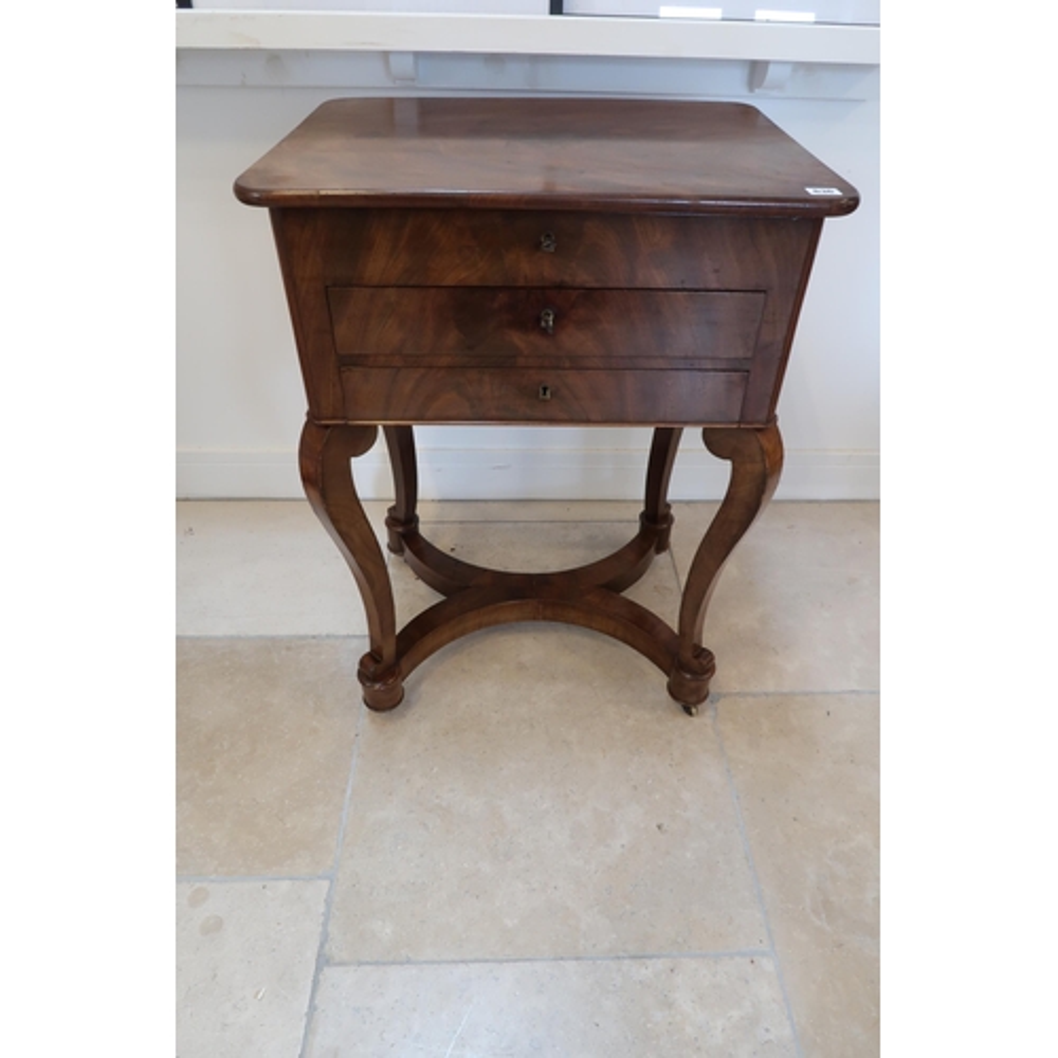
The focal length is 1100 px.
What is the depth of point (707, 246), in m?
1.242
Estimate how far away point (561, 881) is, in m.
1.438
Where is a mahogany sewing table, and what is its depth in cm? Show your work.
Location: (540, 326)
Edge pixels: (367, 703), (654, 102)
Span in pixels = √((654 − 367)² + (703 − 102)²) = 666 px
Actual span ≈ 78.0 cm
Depth = focal length × actual span ÷ span in pixels = 1100 × 78.0 ÷ 666 = 128.8 cm
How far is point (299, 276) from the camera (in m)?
1.249
